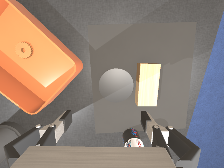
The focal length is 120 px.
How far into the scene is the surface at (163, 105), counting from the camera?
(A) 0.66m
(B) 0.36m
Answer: B
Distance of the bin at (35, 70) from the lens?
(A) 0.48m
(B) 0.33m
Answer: B
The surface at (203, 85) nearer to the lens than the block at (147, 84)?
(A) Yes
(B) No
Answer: B
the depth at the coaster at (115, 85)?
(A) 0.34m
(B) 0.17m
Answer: A
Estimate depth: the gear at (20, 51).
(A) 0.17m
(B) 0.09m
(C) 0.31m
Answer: C
